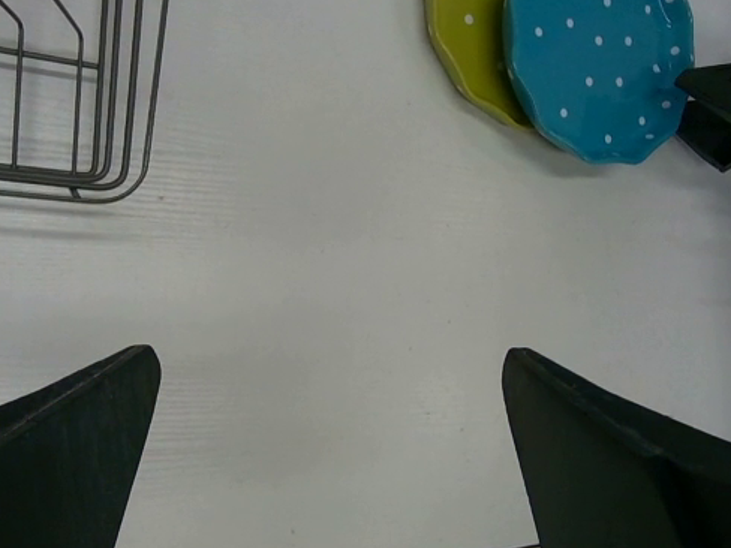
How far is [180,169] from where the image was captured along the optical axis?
0.370m

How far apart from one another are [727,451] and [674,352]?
0.546 meters

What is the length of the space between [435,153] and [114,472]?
0.369m

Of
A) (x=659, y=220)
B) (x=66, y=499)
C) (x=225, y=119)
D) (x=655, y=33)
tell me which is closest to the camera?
(x=66, y=499)

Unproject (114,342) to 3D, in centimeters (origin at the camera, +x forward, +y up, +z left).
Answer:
(35.5, -4.2, 15.5)

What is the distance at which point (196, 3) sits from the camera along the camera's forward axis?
0.371 metres

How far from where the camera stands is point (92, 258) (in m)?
0.349

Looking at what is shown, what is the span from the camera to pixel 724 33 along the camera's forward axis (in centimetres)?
58.1

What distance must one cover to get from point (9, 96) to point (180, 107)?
3.74 inches

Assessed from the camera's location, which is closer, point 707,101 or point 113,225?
point 113,225

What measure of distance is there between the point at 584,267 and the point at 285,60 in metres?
0.305

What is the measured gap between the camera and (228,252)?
384 mm

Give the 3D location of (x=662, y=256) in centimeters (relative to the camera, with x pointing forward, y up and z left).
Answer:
(55.5, 1.6, -28.0)

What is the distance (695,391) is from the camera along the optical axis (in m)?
0.580

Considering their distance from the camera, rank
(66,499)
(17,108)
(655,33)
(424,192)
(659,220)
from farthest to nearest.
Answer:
(659,220) > (655,33) > (424,192) > (17,108) > (66,499)

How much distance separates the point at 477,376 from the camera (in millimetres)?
469

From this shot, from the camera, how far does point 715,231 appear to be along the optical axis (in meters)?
0.584

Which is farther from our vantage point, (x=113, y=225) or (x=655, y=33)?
(x=655, y=33)

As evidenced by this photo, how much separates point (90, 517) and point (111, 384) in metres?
0.026

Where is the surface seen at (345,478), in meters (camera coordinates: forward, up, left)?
(0.423, -0.149, 0.015)

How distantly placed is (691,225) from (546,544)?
0.539 metres

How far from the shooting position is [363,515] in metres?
0.429

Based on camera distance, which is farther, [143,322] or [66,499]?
[143,322]
